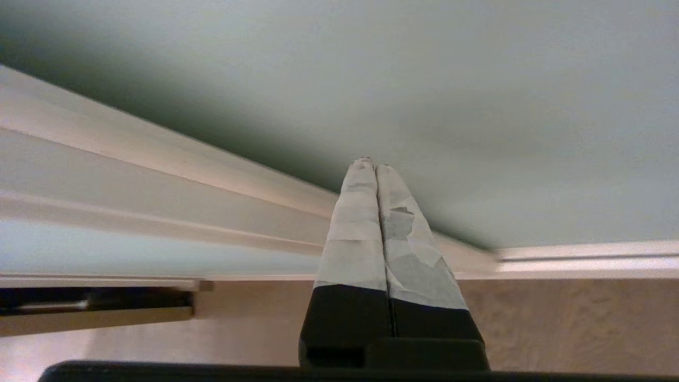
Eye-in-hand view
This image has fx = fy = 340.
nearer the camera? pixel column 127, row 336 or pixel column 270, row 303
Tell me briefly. Pixel column 270, row 303 is closest.
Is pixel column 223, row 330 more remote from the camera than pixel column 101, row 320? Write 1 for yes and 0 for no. 1
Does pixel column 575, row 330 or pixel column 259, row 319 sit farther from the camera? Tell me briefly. pixel column 259, row 319
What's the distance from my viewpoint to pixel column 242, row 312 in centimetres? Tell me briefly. 107.7 cm.
